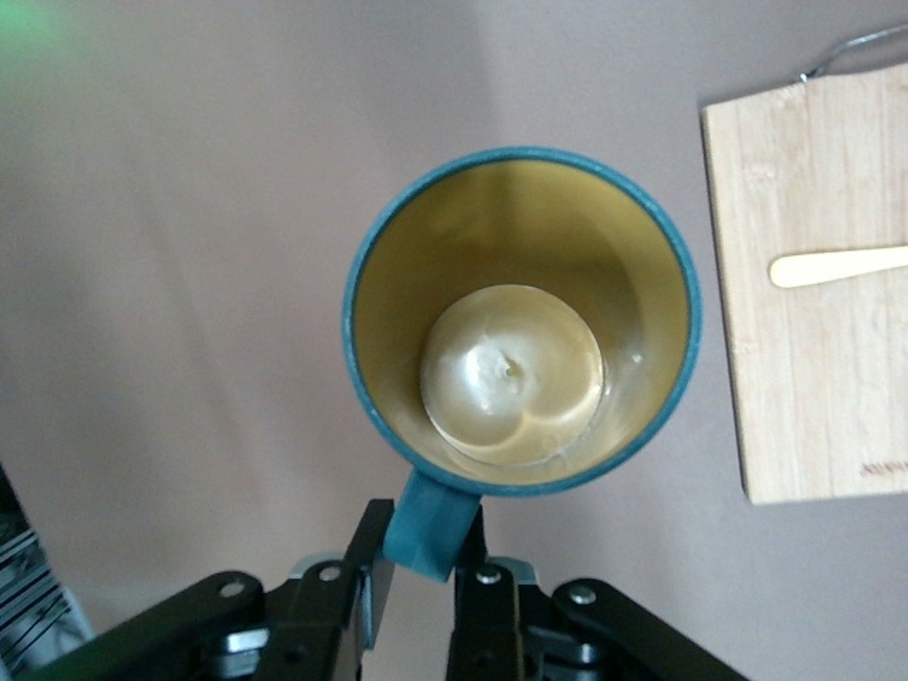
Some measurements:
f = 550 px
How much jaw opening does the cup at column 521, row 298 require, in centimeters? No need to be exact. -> 8 cm wide.
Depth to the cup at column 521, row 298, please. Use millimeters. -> It's about 195 mm away.
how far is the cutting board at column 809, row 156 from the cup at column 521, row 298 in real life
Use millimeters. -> The distance is about 326 mm.
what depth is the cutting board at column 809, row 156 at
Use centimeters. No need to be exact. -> The camera is 39 cm from the cutting board at column 809, row 156.
